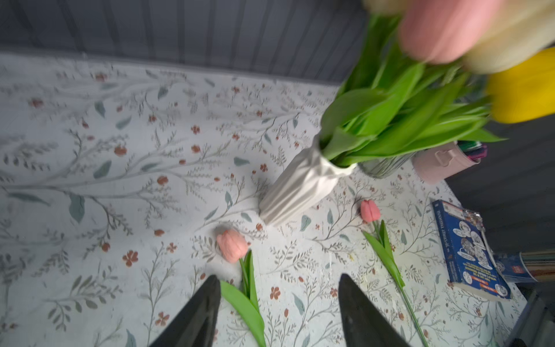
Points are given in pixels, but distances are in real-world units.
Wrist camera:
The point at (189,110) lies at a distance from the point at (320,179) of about 29.5 cm.
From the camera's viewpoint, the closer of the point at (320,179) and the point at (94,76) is the point at (320,179).
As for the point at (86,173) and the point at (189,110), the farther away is the point at (189,110).
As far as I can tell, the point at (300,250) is 33.0 cm from the camera.
